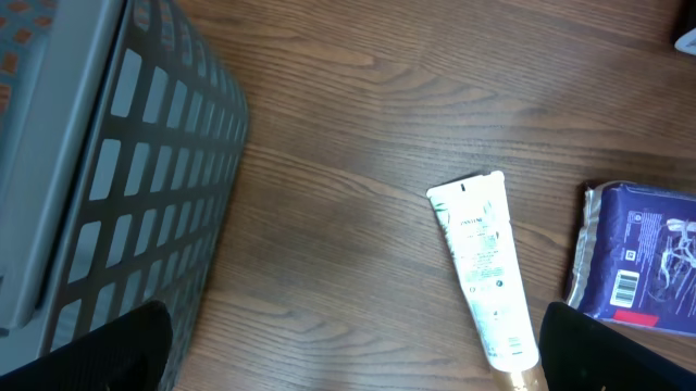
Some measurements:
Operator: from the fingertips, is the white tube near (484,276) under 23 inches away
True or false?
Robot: True
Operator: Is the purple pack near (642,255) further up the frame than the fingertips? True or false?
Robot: True
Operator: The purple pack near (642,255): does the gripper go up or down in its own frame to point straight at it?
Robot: Down
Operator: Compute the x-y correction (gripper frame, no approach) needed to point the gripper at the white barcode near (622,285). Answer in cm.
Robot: Right: 24.8 centimeters / down: 13.9 centimeters
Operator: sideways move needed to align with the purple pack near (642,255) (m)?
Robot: Right: 0.261 meters
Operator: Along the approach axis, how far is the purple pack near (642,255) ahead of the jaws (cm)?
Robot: 18.7 centimeters
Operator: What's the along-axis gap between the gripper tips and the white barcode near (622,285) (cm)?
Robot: 17.9 centimeters
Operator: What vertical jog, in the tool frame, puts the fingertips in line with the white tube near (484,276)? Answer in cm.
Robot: Down: 14.5 centimeters
